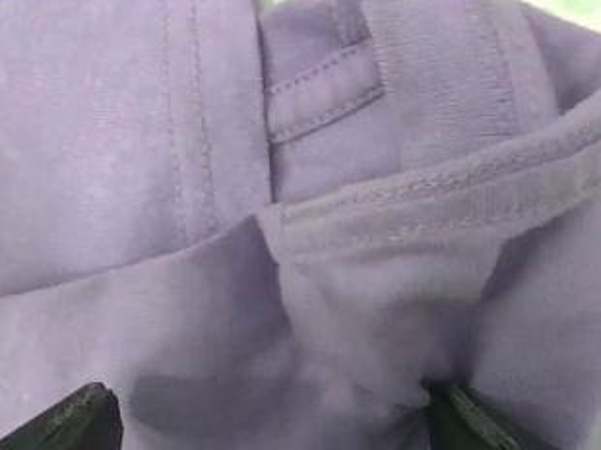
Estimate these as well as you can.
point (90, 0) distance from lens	16.2 cm
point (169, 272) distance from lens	14.8 cm
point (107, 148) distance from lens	15.8 cm
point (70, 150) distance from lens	16.0 cm
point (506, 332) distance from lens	12.8 cm
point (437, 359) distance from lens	13.3 cm
